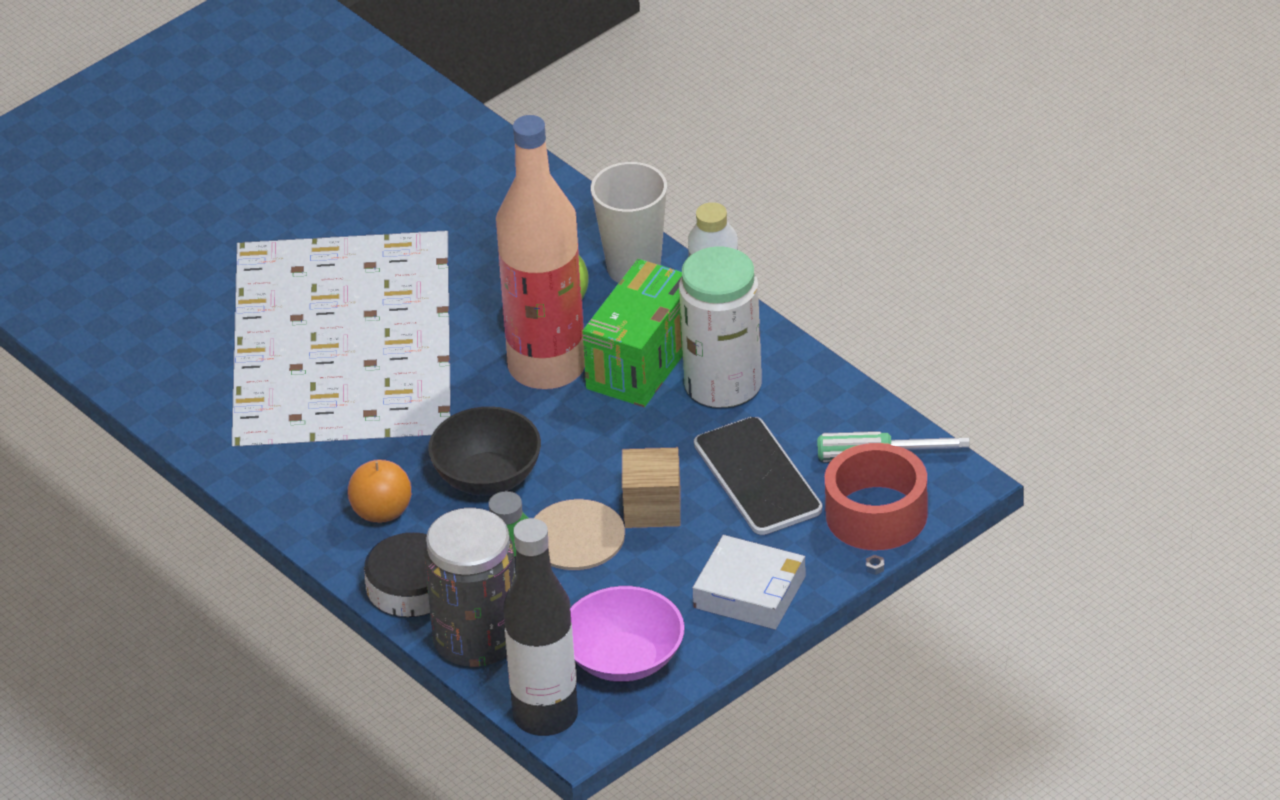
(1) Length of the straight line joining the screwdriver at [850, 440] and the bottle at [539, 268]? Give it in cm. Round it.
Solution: about 34 cm
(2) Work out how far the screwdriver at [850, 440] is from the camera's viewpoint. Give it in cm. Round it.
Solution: about 536 cm
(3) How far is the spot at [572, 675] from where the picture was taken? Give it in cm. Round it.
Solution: about 510 cm
